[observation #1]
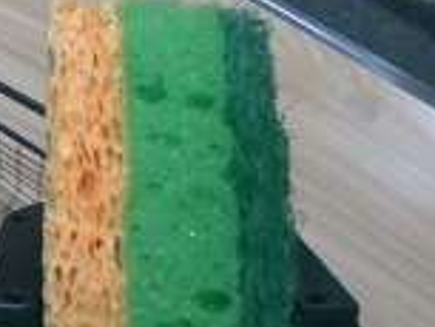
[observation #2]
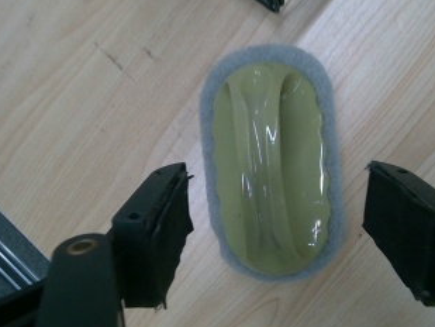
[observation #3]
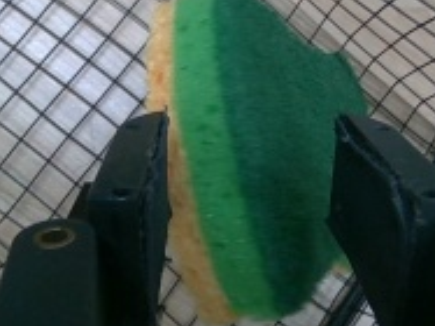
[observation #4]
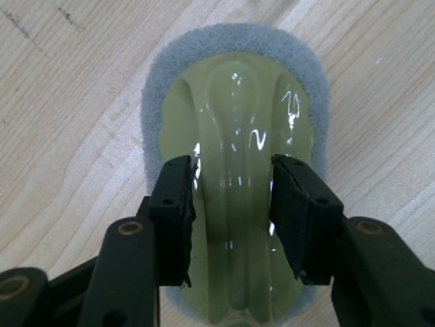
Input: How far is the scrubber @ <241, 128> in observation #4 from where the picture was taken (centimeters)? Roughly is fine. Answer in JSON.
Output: {"result_cm": 9}
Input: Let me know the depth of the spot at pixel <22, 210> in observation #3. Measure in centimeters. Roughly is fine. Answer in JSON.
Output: {"result_cm": 19}
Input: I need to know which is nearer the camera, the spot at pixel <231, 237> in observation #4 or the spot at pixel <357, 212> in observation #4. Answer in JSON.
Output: {"result": "spot at pixel <231, 237> in observation #4"}
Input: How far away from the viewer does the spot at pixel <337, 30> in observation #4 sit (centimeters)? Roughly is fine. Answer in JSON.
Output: {"result_cm": 14}
